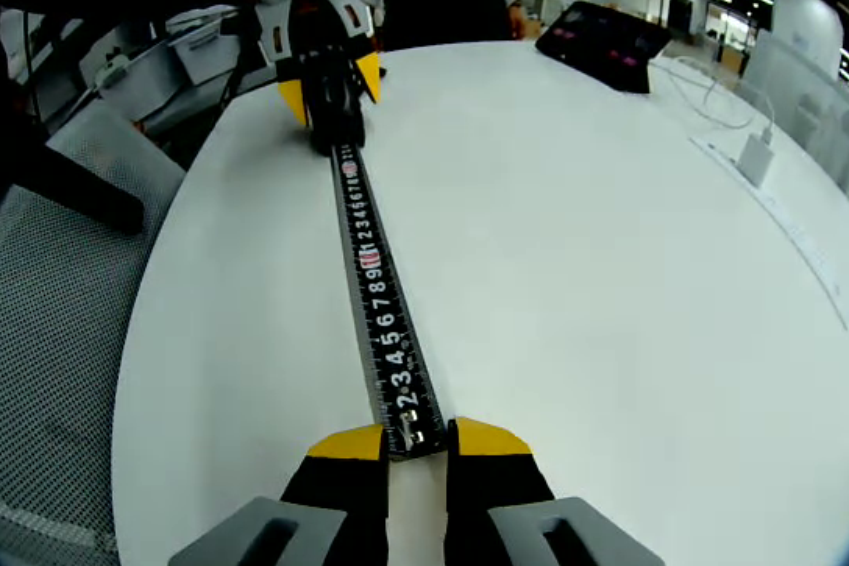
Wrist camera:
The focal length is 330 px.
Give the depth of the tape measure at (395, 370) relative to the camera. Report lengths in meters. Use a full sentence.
The camera is separated from the tape measure at (395, 370) by 0.138 meters.

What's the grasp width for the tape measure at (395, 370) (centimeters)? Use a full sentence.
Measured across, the tape measure at (395, 370) comes to 2.6 centimeters.

